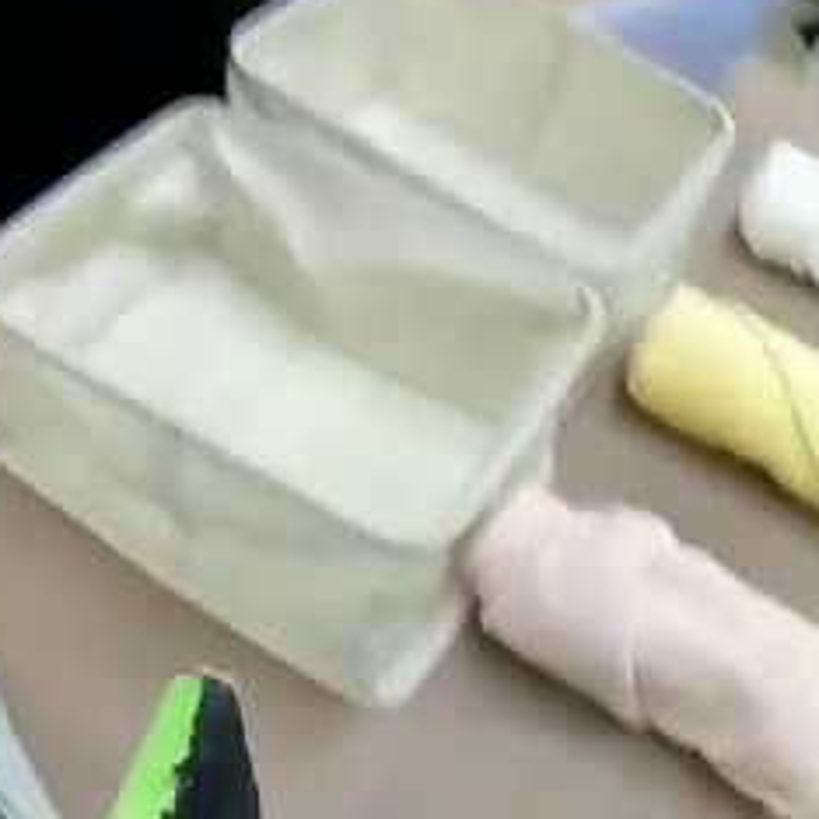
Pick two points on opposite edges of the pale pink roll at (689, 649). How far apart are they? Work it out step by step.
True span ≈ 9.2 cm
Endpoints: (640, 725), (736, 579)
Span in the image = √((736 - 640)² + (725 - 579)²) = 175 px
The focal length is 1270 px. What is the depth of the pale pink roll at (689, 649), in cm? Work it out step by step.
Distance from the camera = focal length × true span / span in the image = 1270 × 9.2 / 175 = 66.8 cm
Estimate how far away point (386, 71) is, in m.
0.947
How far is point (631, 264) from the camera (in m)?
0.728
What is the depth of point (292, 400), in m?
0.734
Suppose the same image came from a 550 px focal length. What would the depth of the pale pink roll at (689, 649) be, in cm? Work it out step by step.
Distance from the camera = focal length × true span / span in the image = 550 × 9.2 / 175 = 28.9 cm
